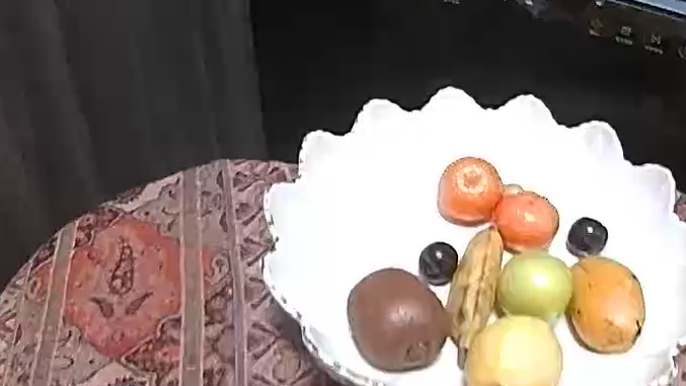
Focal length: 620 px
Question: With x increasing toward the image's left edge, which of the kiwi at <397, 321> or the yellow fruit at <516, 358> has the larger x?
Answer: The kiwi

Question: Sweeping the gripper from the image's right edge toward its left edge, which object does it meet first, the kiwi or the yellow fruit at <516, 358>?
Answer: The yellow fruit

